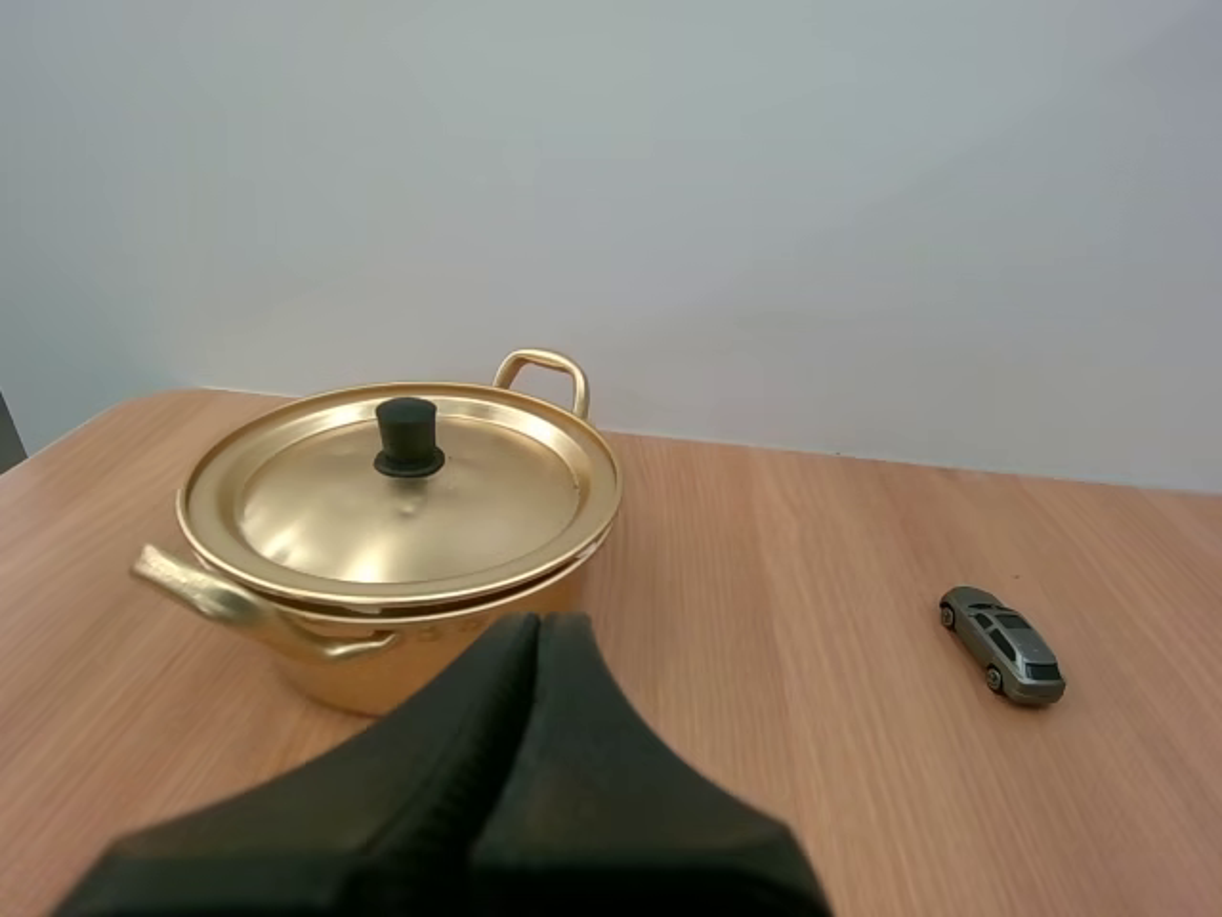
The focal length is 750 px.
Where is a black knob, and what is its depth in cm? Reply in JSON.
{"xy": [409, 438], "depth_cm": 27.8}
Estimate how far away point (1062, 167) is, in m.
0.407
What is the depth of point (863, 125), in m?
0.402
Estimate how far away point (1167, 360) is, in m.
0.459
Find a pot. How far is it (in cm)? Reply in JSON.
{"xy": [424, 526], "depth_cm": 26.3}
